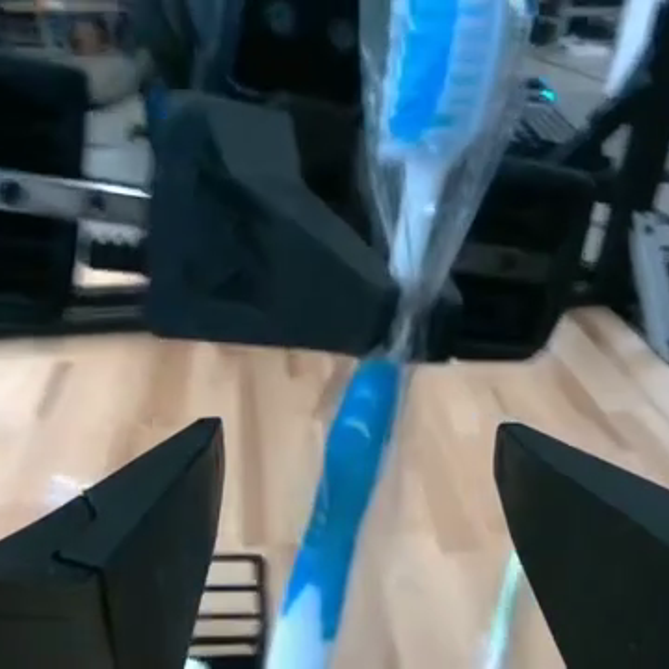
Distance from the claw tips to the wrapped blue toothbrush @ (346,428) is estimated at 0.9 centimetres.
